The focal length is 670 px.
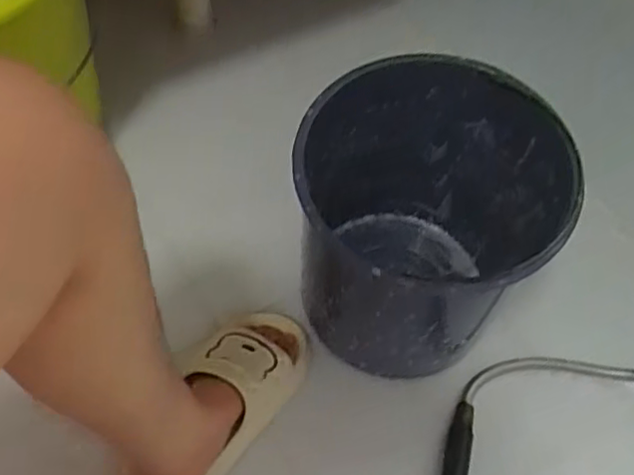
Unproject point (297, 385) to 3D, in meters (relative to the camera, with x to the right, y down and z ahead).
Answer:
(-0.021, 0.158, 0.713)

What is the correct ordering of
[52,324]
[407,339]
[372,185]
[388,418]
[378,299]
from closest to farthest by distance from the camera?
[52,324], [378,299], [407,339], [388,418], [372,185]

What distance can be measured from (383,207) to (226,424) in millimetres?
334

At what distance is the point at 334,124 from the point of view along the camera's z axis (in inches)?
27.56

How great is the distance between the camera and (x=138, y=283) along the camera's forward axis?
0.393m

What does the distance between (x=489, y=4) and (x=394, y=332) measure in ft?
2.276

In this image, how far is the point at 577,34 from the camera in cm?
115.4

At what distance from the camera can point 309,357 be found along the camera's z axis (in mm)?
727

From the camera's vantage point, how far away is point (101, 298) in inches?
15.44

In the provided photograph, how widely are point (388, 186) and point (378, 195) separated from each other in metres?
0.017

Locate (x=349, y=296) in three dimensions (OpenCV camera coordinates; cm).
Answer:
(2.9, 5.3, 60.3)

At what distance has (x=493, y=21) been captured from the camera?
3.667 feet

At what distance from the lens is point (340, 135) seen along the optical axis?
71.6cm

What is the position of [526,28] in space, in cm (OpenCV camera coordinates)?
(35.7, -35.6, 114.1)

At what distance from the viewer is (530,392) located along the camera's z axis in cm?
75.6

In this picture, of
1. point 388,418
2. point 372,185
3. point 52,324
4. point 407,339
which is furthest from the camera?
point 372,185

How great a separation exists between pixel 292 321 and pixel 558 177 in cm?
30.9

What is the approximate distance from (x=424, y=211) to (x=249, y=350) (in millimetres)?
297

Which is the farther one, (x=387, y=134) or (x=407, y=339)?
(x=387, y=134)

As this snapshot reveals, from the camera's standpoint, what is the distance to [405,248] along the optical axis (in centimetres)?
83.0

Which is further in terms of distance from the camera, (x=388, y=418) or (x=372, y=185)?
(x=372, y=185)

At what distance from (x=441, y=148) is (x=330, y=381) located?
0.945 feet
